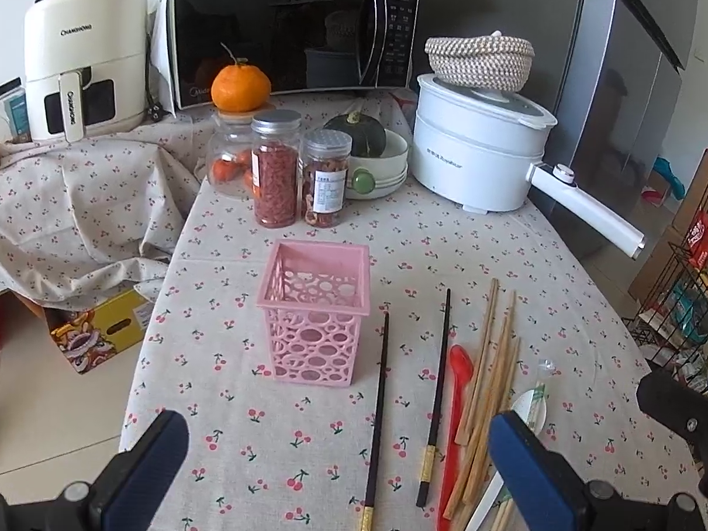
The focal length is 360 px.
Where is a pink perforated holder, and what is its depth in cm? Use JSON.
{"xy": [315, 284], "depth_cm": 31.0}
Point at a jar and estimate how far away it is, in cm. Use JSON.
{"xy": [324, 152], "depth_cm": 38.5}
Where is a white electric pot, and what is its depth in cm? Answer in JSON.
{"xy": [477, 152], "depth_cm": 44.6}
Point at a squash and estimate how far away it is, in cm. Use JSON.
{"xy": [367, 131], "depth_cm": 47.0}
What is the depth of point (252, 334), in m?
0.34
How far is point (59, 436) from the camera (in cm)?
51.7
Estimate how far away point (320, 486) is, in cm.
24.6
